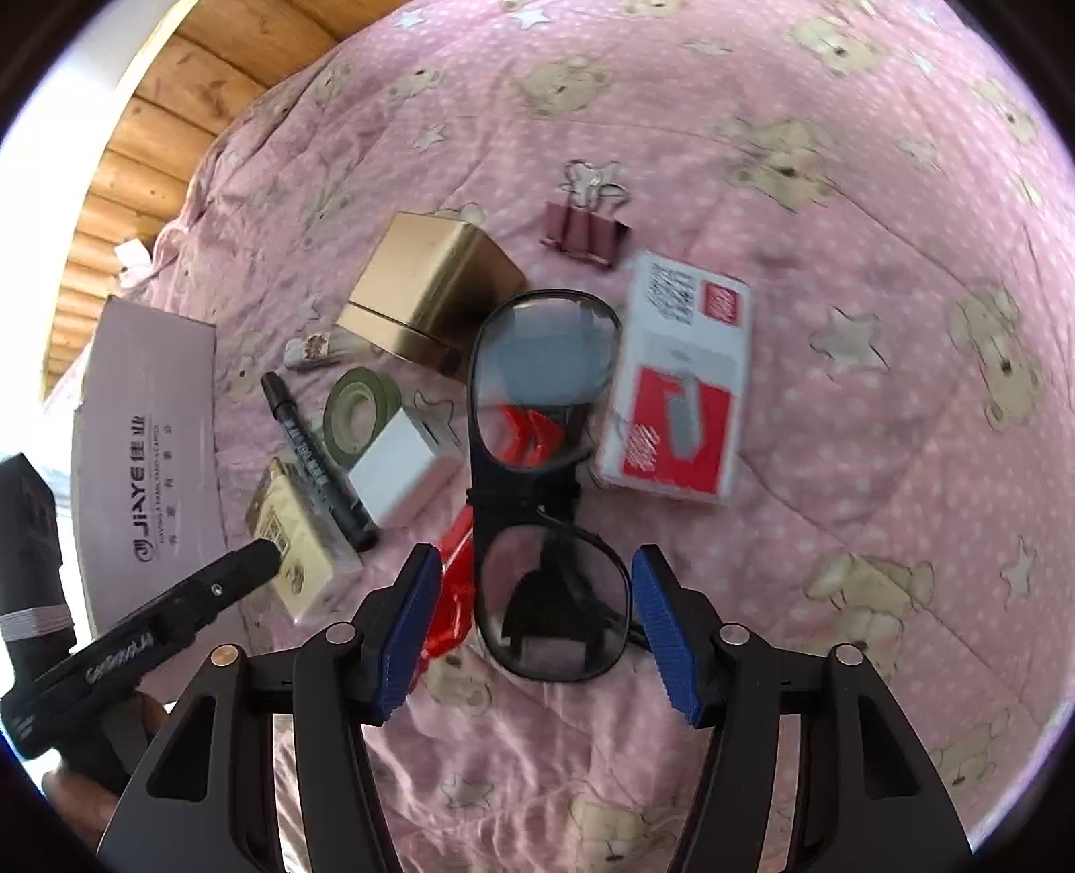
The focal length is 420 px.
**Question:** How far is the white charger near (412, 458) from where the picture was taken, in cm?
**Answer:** 15.5cm

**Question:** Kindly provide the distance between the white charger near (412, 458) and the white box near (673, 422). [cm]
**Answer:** 9.7cm

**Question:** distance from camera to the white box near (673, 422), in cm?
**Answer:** 11.0cm

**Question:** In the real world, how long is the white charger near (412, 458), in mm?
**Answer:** 49mm

